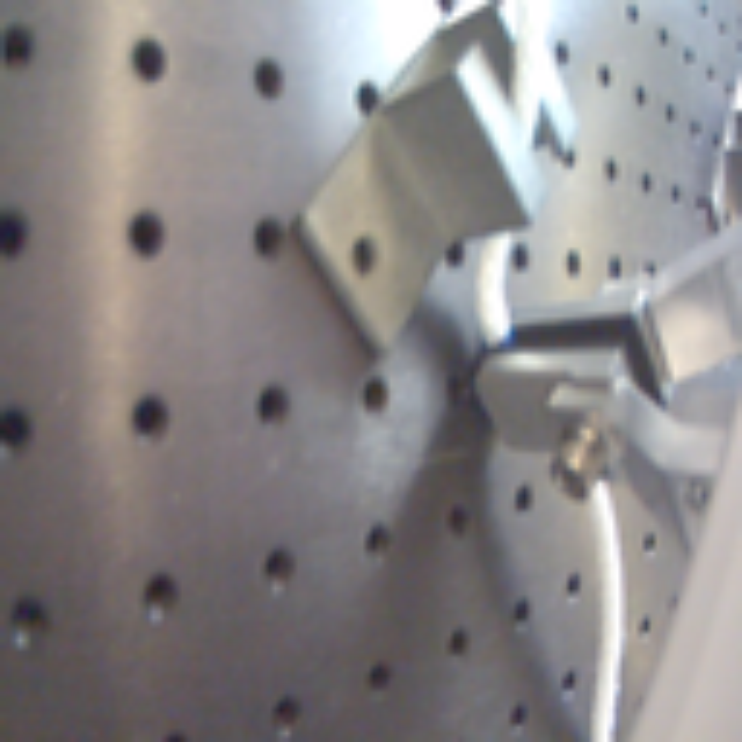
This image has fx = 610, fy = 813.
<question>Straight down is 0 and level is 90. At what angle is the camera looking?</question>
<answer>~36 deg</answer>
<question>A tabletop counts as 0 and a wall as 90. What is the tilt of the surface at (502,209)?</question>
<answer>~90 deg</answer>
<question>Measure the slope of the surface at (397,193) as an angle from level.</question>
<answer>~2 deg</answer>
